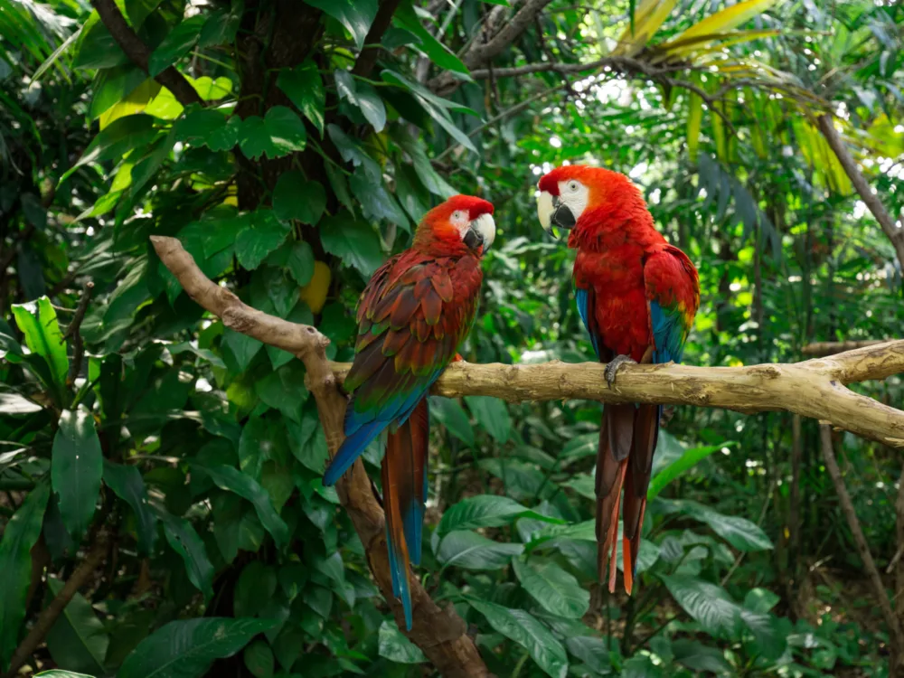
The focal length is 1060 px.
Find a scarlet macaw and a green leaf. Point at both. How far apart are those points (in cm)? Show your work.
Scarlet macaw: at (410, 362), depth ≈ 173.7 cm
Green leaf: at (77, 469), depth ≈ 193.0 cm
Gap in the image plane ≈ 64.7 cm
Depth gap = 193.0 - 173.7 = 19.3 cm
Straight-line distance = √(gap in the image plane² + depth gap²) = √(64.7² + 19.3²) = 67.5 cm
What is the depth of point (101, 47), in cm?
200.1
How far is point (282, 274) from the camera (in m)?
2.023
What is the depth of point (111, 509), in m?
2.299
